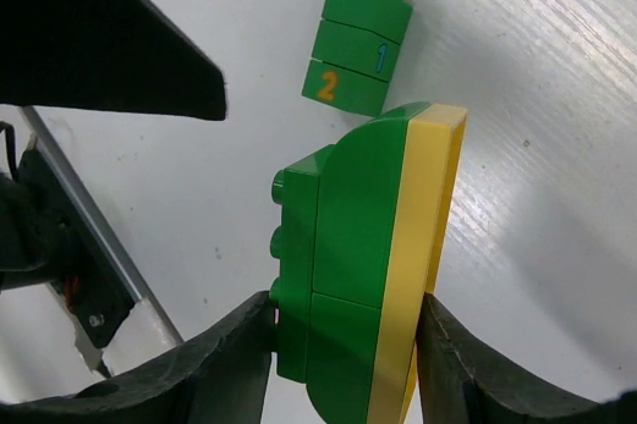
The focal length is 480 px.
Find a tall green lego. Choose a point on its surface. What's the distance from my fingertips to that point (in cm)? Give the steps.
Where the fingertips would meet: at (344, 302), depth ≈ 14.9 cm
Tall green lego: at (361, 32), depth ≈ 22.4 cm
Ahead = object depth - fingertip depth = 22.4 - 14.9 = 7.5 cm
Right of the fingertips ≈ 0.5 cm
Down from the fingertips ≈ -11.7 cm
Total distance = √(ahead² + right² + down²) = √(7.5² + 0.5² + (-11.7)²) = 13.9 cm
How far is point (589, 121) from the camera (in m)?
0.205
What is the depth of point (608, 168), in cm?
20.3
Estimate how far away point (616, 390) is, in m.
0.213
